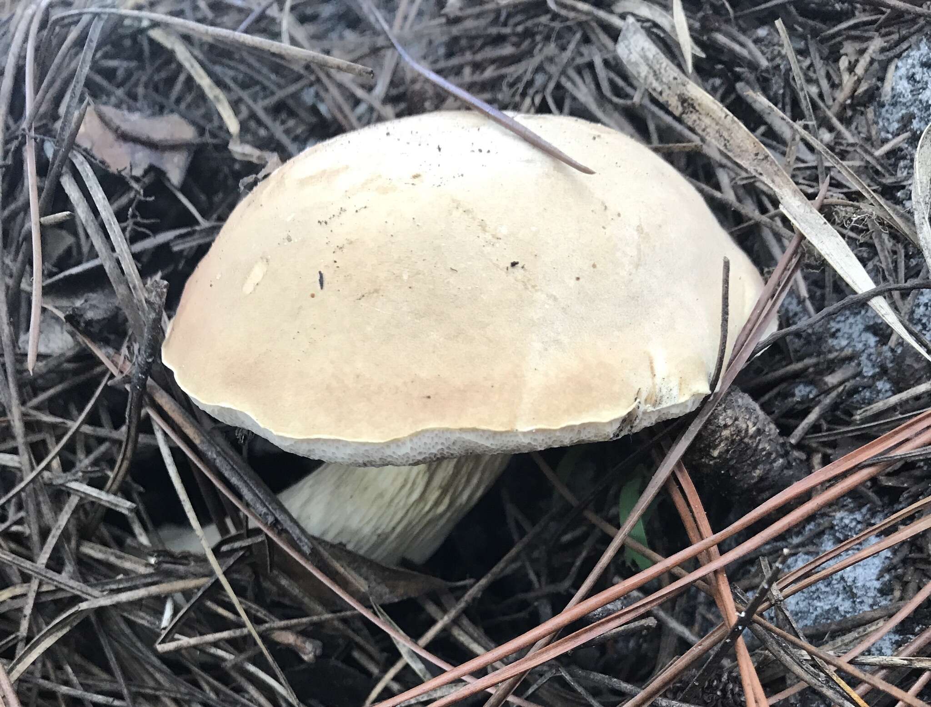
Looking at the mushroom stem at (378, 507) and the mushroom at (451, 316), the one further back is the mushroom stem.
The range from the camera to the green leaf at (638, 527) is 13.1 centimeters.
The segment joining the thin stick at (227, 38) and the dried leaf at (138, 141) has a length of 3.0 centimeters.
The thin stick at (227, 38) appears at a camera distance of 15.7 centimeters.
Between the dried leaf at (138, 141) and pixel (412, 482), the nearer to the camera turns out to be pixel (412, 482).
In the comparison between pixel (615, 7) and pixel (338, 298), the closer to the camera is pixel (338, 298).
The estimated depth of pixel (859, 385) from the camera is 13.6 centimeters.
